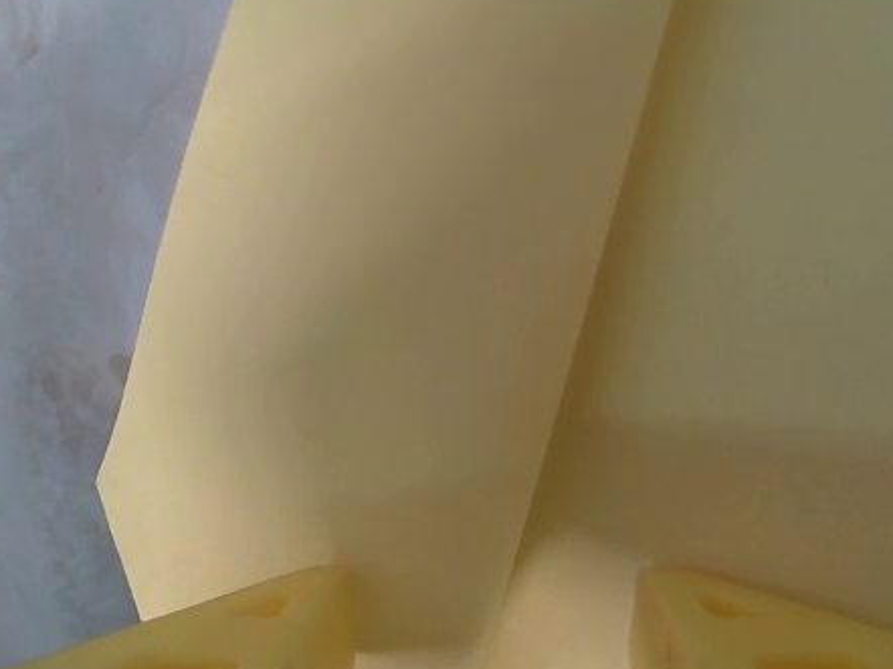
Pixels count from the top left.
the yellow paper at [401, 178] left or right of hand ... left
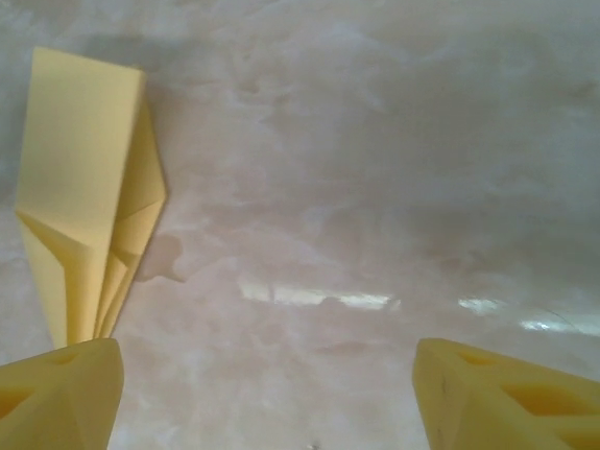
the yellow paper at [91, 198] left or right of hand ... left
